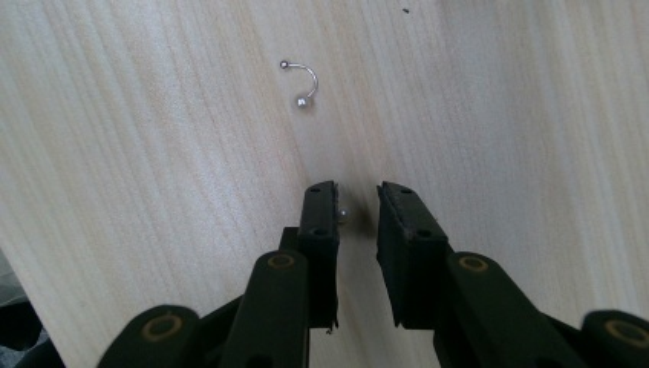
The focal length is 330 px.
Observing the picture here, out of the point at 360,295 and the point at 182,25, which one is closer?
the point at 182,25

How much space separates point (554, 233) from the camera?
0.384ft

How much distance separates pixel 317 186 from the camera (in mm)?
107

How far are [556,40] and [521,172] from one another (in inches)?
1.67

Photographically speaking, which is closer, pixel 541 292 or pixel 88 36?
pixel 88 36

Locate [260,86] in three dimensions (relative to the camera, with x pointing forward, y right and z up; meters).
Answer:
(0.103, -0.020, 0.030)

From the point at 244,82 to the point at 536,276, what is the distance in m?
0.12

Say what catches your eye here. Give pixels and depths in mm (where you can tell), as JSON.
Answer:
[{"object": "curved earring", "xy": [302, 101], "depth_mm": 104}, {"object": "small glossy bead", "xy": [343, 213]}]

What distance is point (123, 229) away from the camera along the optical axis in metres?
0.11

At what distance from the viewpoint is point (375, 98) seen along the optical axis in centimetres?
10.5

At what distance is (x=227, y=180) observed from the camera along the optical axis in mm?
109

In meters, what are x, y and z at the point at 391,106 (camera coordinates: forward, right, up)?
(0.106, 0.021, 0.025)

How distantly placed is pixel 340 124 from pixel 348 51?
0.074ft

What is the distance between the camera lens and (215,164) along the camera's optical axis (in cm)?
10.8

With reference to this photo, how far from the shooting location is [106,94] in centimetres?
10.2

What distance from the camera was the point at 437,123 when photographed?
108mm
